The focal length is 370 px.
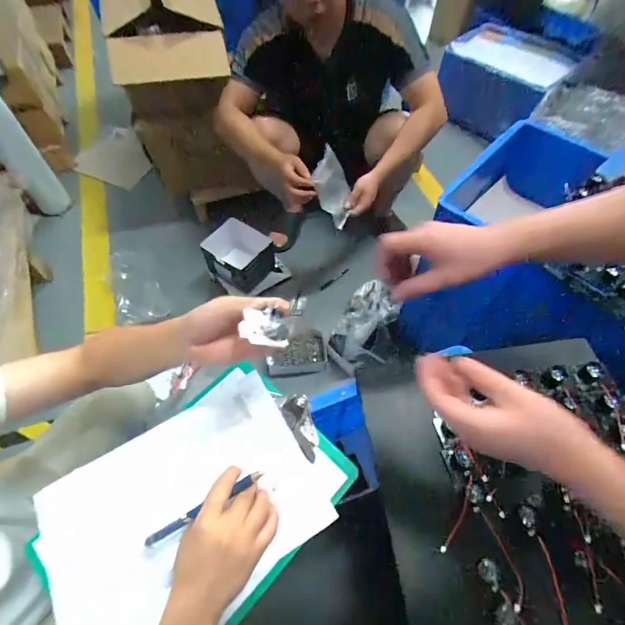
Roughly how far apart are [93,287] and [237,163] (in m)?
0.666

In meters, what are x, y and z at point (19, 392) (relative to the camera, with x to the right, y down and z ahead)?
(-0.405, 0.111, 0.518)

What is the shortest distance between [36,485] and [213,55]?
41.60 inches

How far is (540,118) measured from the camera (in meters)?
1.338

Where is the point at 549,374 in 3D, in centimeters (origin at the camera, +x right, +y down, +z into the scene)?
(33.5, 8.7, 51.5)

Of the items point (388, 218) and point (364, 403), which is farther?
point (388, 218)

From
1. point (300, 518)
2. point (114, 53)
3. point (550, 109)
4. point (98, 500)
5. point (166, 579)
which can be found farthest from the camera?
point (550, 109)

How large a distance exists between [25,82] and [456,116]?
70.87 inches

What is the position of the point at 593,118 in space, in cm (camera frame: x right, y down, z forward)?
(108.0, -74.3, 139.9)

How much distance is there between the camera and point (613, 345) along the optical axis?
1.930 ft

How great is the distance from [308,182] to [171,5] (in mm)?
809

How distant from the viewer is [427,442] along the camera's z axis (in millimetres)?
510

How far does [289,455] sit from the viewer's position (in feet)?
1.727

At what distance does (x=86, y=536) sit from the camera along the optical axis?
0.433 meters

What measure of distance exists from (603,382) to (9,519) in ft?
2.905

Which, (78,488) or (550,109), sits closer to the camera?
(78,488)

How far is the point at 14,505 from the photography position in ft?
1.869

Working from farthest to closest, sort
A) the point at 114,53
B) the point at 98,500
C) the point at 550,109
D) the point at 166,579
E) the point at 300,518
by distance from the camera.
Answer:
the point at 550,109 → the point at 114,53 → the point at 300,518 → the point at 98,500 → the point at 166,579

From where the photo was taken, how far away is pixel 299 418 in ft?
1.579

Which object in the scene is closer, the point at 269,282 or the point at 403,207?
the point at 269,282

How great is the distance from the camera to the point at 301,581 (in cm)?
50.3

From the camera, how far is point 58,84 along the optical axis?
1.797 meters

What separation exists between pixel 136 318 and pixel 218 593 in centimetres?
98.7
